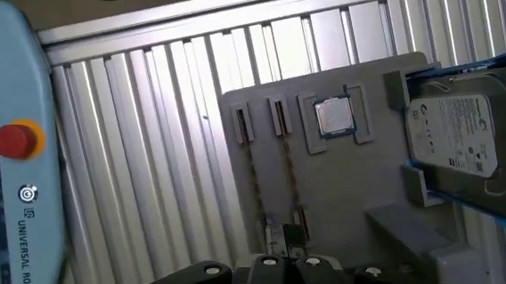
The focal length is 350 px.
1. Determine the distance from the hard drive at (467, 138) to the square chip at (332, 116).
Looks like 11.5 centimeters.
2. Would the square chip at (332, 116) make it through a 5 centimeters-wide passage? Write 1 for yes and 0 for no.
1
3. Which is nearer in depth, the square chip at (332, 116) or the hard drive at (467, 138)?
Looks like the hard drive.
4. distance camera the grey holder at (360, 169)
I'd estimate 34.8 centimeters.
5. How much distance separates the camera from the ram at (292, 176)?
About 34.4 centimeters from the camera.
